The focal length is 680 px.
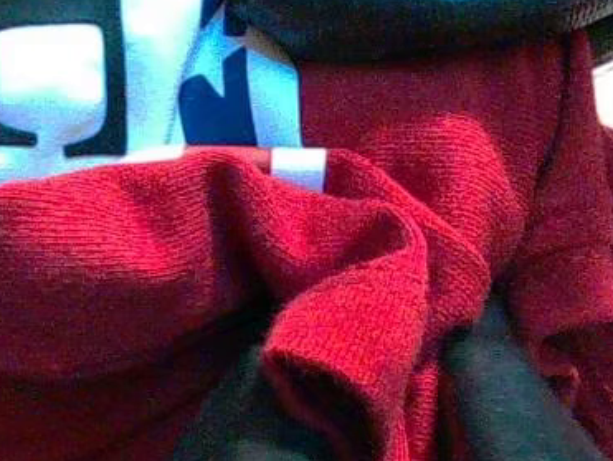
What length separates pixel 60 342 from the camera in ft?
0.23

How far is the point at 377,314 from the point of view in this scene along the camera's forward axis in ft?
0.21

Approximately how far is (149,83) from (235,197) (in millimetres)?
19

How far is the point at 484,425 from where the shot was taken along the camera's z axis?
0.07 metres

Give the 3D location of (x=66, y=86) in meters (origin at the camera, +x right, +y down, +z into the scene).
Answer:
(-0.028, -0.017, 0.080)

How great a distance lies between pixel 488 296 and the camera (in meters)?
0.09

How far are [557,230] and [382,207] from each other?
0.091 feet

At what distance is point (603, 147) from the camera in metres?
0.10

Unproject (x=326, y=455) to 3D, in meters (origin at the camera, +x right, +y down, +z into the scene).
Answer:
(0.002, 0.021, 0.061)

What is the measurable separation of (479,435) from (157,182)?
41 mm

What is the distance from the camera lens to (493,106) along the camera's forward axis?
87 mm

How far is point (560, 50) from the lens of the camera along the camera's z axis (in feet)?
0.28

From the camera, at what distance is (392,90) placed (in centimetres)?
8.4

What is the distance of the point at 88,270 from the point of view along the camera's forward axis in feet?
0.21

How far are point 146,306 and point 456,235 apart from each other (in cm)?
3.6

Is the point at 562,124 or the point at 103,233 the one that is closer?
the point at 103,233

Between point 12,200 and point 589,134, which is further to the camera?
point 589,134

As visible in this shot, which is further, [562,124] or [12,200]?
[562,124]

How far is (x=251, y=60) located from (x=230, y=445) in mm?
47

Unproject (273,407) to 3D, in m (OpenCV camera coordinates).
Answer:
(-0.003, 0.017, 0.063)
